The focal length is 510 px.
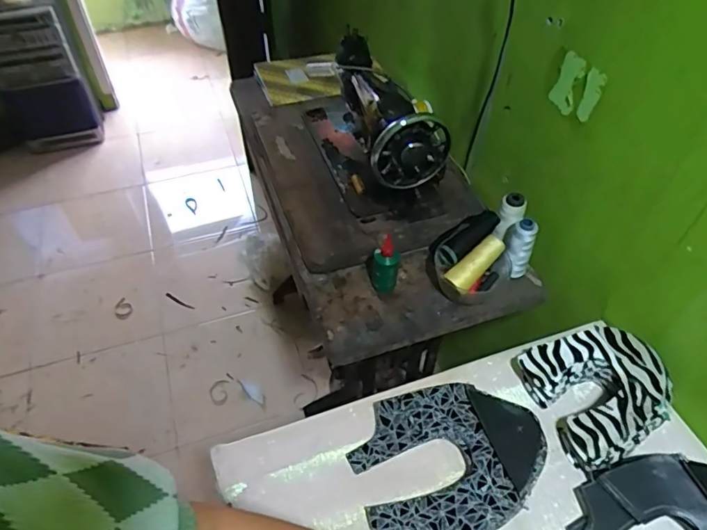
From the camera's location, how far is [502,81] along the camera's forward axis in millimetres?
883

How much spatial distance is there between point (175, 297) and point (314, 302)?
1.043 m

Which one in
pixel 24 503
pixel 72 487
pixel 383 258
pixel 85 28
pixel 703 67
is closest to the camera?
pixel 24 503

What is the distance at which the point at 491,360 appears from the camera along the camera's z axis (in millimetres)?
755

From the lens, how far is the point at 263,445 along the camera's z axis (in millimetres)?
666

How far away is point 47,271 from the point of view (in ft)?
5.796

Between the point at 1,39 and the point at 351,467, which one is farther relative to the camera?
the point at 1,39

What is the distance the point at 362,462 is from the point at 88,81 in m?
2.005

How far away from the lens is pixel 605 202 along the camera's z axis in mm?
769

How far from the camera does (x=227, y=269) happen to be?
1791 millimetres

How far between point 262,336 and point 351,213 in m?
0.811

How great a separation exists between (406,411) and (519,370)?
0.189m

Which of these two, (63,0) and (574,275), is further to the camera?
(63,0)

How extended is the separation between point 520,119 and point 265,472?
706 millimetres

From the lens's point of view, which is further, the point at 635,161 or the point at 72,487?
the point at 635,161

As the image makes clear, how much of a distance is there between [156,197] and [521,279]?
1699mm

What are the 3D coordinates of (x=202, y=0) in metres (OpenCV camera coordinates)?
(-0.727, -1.277, 2.456)

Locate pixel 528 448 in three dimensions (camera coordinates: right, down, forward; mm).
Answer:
(214, 226, 624)

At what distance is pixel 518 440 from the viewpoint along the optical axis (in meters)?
0.631

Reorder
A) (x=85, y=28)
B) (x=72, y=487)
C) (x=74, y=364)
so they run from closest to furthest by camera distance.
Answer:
(x=72, y=487), (x=74, y=364), (x=85, y=28)

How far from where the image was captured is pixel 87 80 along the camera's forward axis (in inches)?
78.92

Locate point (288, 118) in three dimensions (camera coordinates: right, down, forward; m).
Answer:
(-0.144, -0.325, 1.128)

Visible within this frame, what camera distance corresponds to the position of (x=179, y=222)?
2.098 metres
